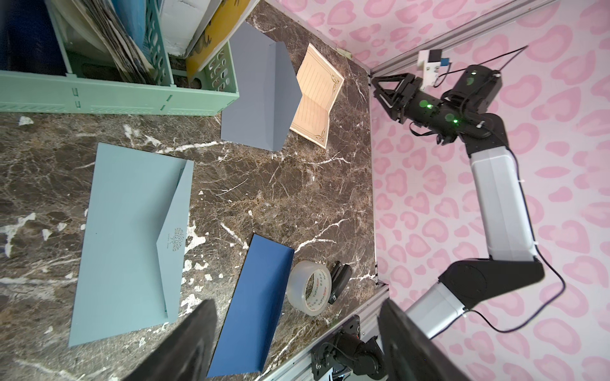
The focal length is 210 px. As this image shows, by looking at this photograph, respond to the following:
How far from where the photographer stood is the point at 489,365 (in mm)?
595

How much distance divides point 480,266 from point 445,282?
60 mm

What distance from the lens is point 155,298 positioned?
0.965 feet

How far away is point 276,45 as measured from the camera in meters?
0.452

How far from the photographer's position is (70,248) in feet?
0.789

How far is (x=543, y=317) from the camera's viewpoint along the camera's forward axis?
0.516 m

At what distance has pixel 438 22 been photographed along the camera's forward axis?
0.565m

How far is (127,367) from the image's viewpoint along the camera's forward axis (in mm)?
271

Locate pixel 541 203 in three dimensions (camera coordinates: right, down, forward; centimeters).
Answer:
(58.8, 3.1, 51.3)

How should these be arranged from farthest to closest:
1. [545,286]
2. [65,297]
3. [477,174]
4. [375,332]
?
[375,332] > [545,286] > [477,174] > [65,297]

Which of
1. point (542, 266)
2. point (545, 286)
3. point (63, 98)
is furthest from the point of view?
point (545, 286)

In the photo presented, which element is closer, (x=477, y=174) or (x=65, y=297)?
(x=65, y=297)

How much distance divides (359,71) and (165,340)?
0.772m

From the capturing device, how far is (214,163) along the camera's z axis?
14.01 inches

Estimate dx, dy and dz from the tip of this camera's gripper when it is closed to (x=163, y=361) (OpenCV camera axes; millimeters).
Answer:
(-39, -4, -34)

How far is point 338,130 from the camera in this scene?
23.62 inches

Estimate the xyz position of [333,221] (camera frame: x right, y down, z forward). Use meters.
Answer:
(0.095, 0.079, 0.570)

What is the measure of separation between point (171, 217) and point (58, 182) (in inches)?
4.66

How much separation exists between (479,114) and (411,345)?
18.57 inches

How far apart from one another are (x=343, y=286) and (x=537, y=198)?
1.680ft

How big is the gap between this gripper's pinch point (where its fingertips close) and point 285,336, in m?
0.426

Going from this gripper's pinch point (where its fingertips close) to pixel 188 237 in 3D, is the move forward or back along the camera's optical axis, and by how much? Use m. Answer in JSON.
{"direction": "forward", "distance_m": 0.230}

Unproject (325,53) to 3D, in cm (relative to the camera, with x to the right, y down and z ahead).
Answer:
(7.5, -34.3, 56.9)

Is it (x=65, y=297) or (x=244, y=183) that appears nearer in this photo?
(x=65, y=297)

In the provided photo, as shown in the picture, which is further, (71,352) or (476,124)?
(476,124)

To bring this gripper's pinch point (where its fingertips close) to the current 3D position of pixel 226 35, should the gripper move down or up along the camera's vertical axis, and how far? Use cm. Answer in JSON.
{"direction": "up", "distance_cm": 21.3}

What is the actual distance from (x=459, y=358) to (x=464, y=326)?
0.099 m
